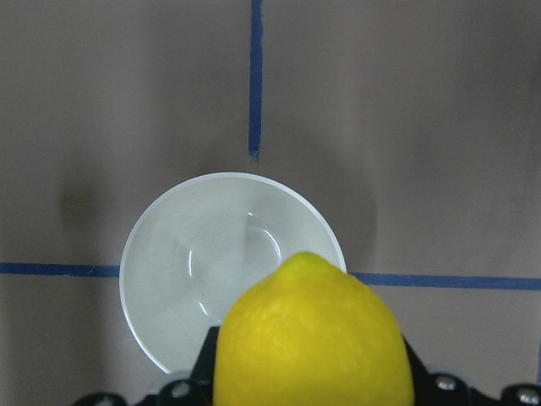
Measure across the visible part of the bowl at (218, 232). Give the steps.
Real span ≈ 14.7 cm
Opposite edges: (124, 313), (305, 199)
Span in pixels = sqrt((305 - 124)^2 + (313 - 199)^2) = 214 px
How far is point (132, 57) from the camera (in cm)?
31.5
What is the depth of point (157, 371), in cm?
34.5
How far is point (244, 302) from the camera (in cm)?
15.3
